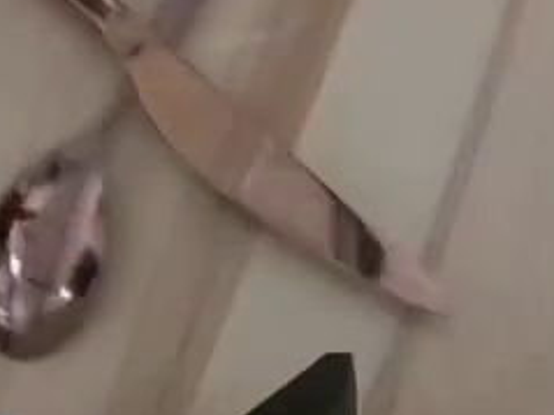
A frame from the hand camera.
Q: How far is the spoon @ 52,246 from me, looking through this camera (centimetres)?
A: 20.4 centimetres.
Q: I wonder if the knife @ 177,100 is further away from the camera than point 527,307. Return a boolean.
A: True
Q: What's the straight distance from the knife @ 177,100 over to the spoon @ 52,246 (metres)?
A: 0.051 metres.
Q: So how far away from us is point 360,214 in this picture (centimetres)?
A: 19.5 centimetres.
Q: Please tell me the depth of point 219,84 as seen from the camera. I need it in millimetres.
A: 216 millimetres.
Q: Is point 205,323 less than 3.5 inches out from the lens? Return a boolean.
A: False
